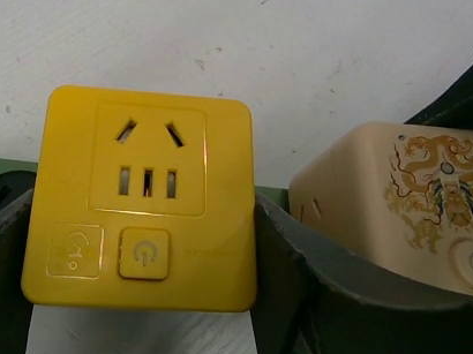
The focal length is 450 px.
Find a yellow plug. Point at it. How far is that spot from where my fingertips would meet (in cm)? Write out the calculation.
Where the fingertips would meet: pixel (146, 196), depth ≈ 14.8 cm
Yellow plug: pixel (142, 216), depth ≈ 11.3 cm
Ahead = object depth - fingertip depth = 11.3 - 14.8 = -3.5 cm
Right of the fingertips ≈ 0.1 cm
Down from the fingertips ≈ -0.1 cm
Distance = sqrt(ahead^2 + right^2 + down^2) = sqrt((-3.5)^2 + 0.1^2 + (-0.1)^2) = 3.5 cm
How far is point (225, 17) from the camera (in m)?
0.257
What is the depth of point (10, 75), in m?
0.221
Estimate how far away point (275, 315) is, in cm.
10.5
